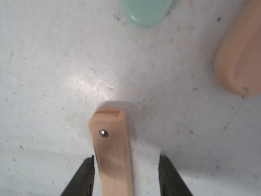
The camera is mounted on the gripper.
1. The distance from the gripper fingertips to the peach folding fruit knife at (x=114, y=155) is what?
It measures 0.013 m.
